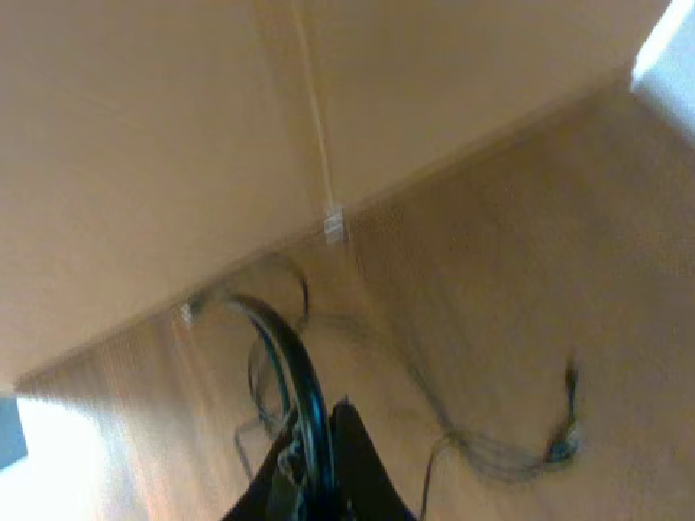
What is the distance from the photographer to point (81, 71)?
0.787 ft

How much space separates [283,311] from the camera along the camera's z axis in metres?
0.502

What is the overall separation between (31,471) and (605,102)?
2.500 feet

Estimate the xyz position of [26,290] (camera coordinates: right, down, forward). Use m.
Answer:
(-0.259, 0.024, 0.369)

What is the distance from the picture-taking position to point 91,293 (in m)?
0.419

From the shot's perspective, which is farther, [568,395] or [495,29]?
[568,395]

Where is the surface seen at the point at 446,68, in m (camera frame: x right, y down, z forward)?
(0.085, -0.166, 0.408)

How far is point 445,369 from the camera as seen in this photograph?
0.470 m

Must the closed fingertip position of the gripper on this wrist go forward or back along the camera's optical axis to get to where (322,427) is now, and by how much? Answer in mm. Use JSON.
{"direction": "back", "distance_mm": 17}

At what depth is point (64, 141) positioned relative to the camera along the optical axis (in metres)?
0.272

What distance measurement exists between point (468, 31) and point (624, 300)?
311 mm

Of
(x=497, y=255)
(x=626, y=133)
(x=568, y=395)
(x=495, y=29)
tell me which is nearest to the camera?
(x=495, y=29)

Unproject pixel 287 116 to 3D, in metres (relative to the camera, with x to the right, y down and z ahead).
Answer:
(-0.046, -0.110, 0.357)

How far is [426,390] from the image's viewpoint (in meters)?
0.464

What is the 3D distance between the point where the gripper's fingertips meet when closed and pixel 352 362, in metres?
0.389

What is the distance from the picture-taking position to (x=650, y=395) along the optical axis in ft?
1.474

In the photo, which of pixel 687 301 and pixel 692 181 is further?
pixel 692 181

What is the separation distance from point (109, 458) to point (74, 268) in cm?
20.5

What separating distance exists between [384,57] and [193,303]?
321 millimetres

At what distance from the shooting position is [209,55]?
274mm

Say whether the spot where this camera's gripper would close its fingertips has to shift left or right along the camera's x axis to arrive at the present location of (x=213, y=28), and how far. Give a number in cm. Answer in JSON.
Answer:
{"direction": "left", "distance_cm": 7.2}

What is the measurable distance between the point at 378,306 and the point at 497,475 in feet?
0.636

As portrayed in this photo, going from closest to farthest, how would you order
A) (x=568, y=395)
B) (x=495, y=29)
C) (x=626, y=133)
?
(x=495, y=29)
(x=568, y=395)
(x=626, y=133)

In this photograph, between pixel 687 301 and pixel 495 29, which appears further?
pixel 687 301

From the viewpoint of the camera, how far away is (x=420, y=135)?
0.474 metres

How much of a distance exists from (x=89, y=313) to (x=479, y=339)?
386mm

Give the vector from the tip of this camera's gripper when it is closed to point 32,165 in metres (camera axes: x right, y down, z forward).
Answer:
(-0.185, -0.091, 0.179)
